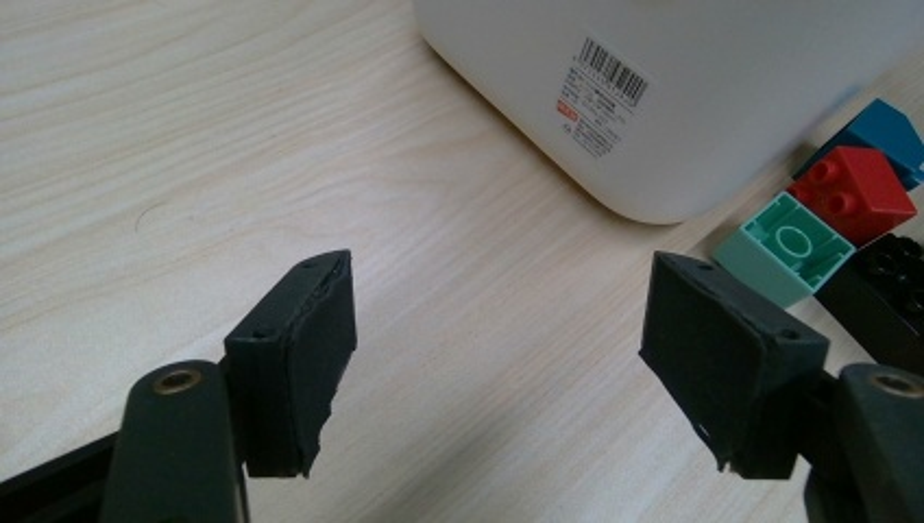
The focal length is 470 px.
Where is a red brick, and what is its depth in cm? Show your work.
Pixel: (853, 190)
Endpoints: (823, 159), (887, 229)
Size in the image = √((887 - 823)² + (229 - 159)²) = 95 px
True size ≈ 3.4 cm
Distance from the camera = focal length × true size / size in the image = 470 × 3.4 / 95 = 16.8 cm
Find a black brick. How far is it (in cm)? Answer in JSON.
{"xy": [888, 286], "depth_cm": 16.5}
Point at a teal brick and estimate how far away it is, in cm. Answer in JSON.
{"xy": [787, 249], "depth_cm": 16.6}
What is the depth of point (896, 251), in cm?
17.3
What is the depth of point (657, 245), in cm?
18.7
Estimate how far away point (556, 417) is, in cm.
14.9
